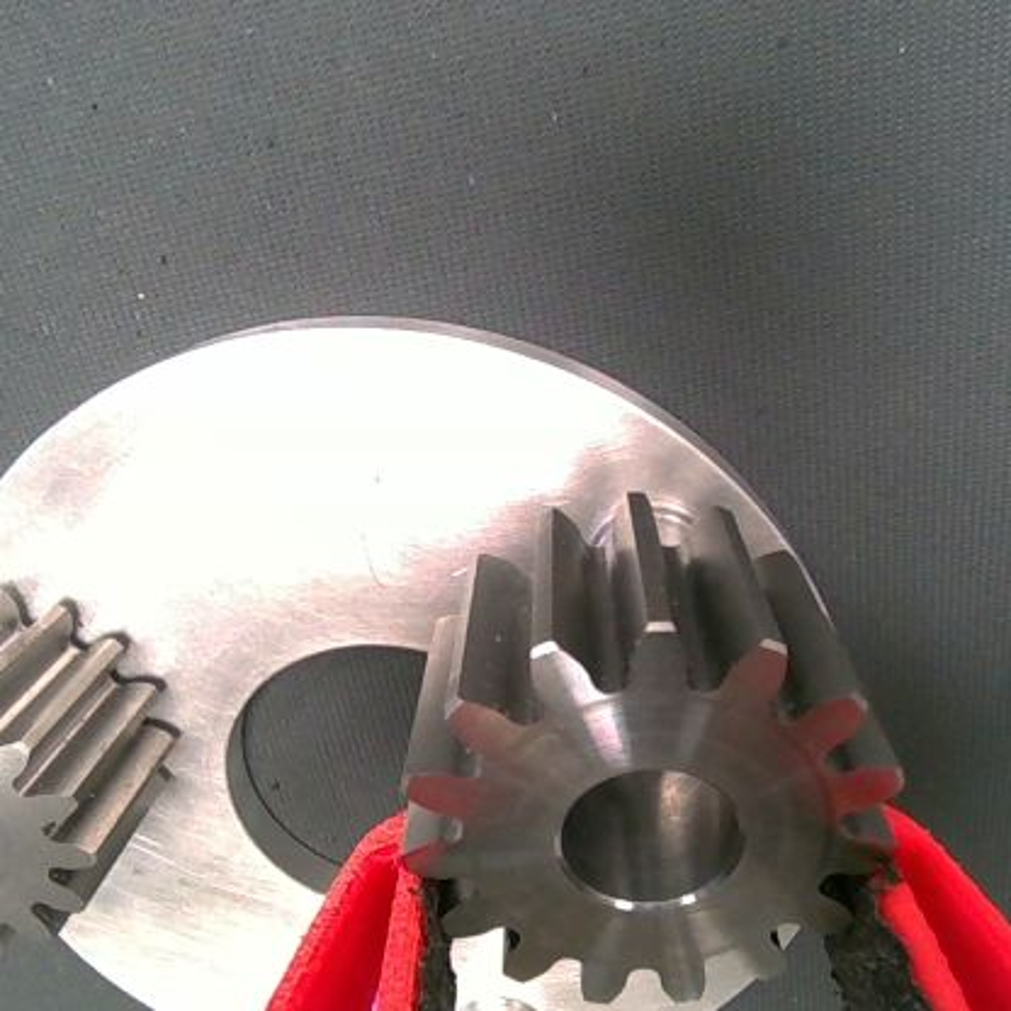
Prompt: Where would the round silver plate at [287, 492] land, top or bottom, once the image is given a quarter-turn counterclockwise?
Response: bottom

Prompt: Which half of a mirrored copy of this photo contains the round silver plate at [287, 492], left or right?
Response: right

